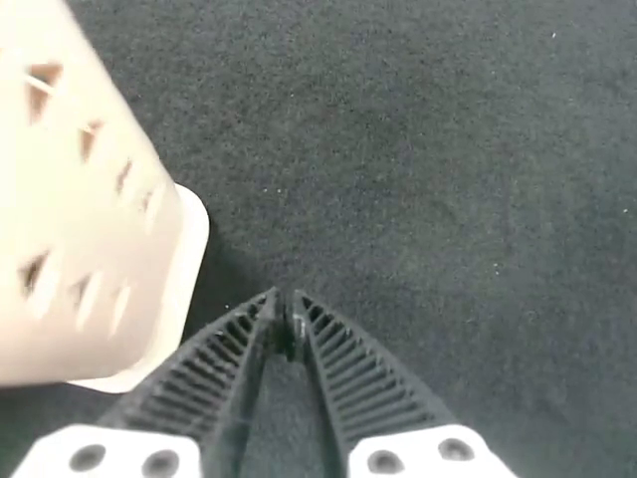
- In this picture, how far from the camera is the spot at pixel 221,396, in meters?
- About 0.088 meters from the camera.
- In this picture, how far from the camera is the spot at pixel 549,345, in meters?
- About 0.163 meters from the camera.
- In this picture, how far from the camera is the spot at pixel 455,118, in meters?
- About 0.187 meters from the camera.
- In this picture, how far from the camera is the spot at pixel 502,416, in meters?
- About 0.155 meters from the camera.
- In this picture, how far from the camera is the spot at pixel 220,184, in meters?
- About 0.170 meters from the camera.
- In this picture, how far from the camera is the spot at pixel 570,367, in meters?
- About 0.162 meters from the camera.
